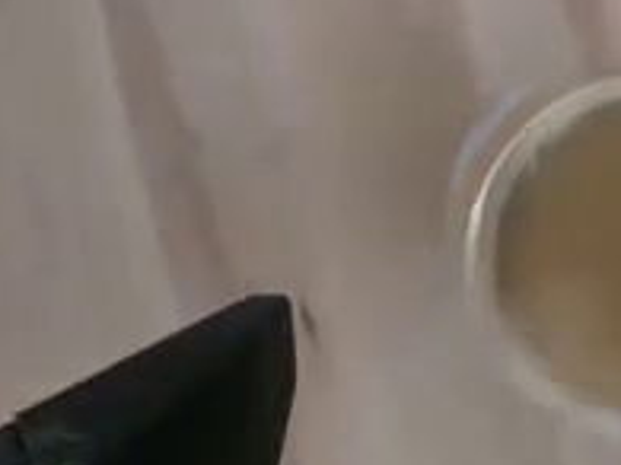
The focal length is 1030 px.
1. closest to cam between the spot at <485, 374> and the spot at <90, 415>?
the spot at <90, 415>
2. The spot at <100, 447> and the spot at <418, 93>: which of them is farther from the lens?
the spot at <418, 93>
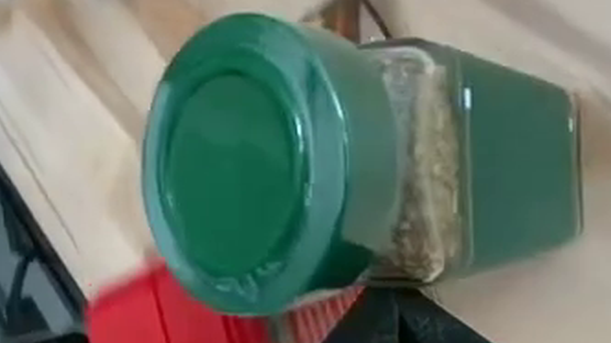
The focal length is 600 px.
3. closest to cam between the spot at <584, 186> and the spot at <378, 195>?
the spot at <378, 195>
4. The spot at <477, 19> and the spot at <213, 186>: which of them is farther from the lens?
the spot at <477, 19>
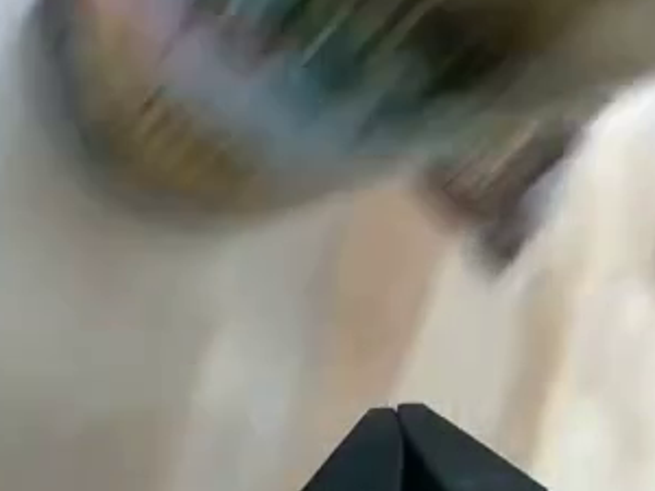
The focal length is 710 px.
5. closest to cam between the spot at <79, 459> and the spot at <610, 317>?
the spot at <79, 459>
6. The spot at <162, 273> and the spot at <597, 454>: which of them is farther from the lens?
the spot at <597, 454>
